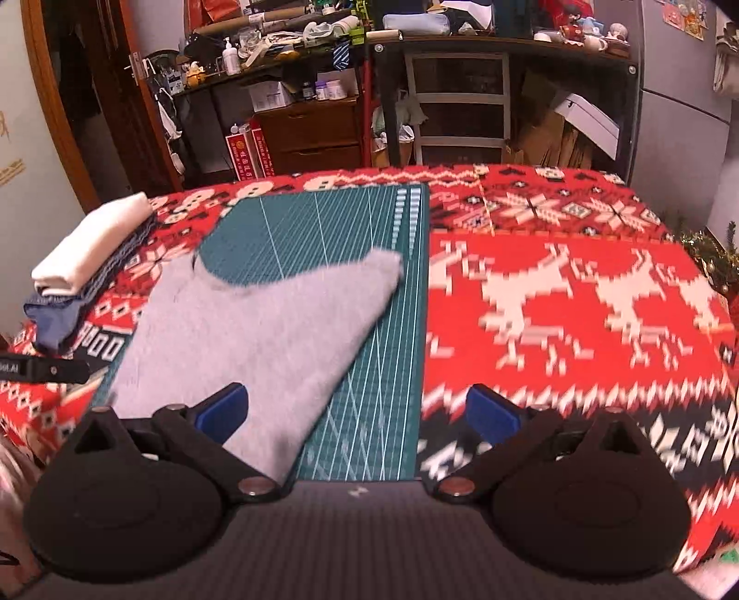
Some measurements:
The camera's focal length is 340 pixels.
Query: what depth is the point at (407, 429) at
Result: The depth is 206 mm.
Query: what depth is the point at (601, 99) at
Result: The depth is 879 mm.
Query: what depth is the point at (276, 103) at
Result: The depth is 1367 mm.
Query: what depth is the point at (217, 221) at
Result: The depth is 491 mm.
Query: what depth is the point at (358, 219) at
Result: The depth is 417 mm.
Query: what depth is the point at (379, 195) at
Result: The depth is 461 mm.
